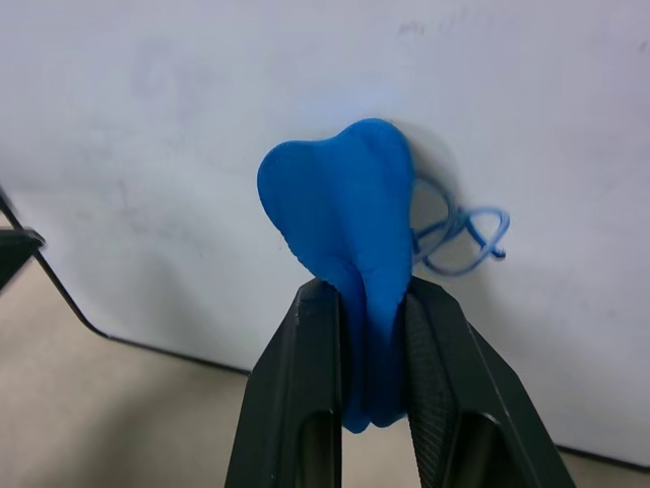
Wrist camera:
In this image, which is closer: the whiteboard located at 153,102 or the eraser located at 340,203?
the eraser
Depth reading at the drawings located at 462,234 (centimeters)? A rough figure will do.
10 cm
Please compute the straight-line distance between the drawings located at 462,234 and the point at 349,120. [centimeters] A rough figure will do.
4 cm
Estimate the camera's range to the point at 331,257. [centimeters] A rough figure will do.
9 cm
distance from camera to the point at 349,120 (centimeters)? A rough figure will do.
10 cm
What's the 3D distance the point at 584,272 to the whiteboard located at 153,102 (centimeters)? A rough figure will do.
12 cm
